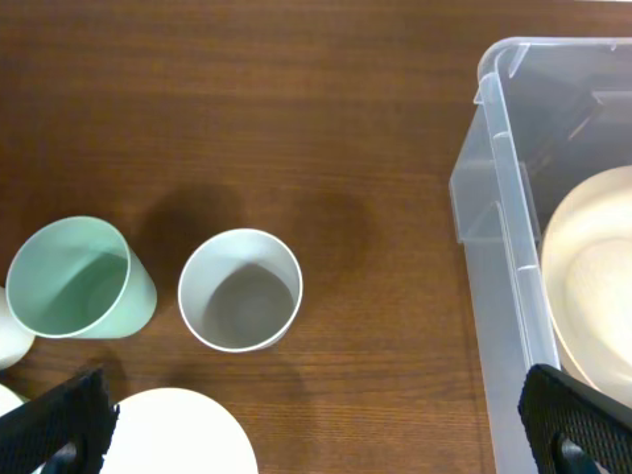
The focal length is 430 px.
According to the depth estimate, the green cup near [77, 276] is 12.8 inches from the camera.
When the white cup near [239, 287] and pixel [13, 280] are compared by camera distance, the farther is the white cup near [239, 287].
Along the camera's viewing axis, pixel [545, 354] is 8.0 inches out.
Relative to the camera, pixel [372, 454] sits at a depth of 12.1 inches.
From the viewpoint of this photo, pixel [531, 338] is 8.5 inches away.
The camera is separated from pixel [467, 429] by 12.3 inches.
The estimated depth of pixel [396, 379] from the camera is 12.8 inches.
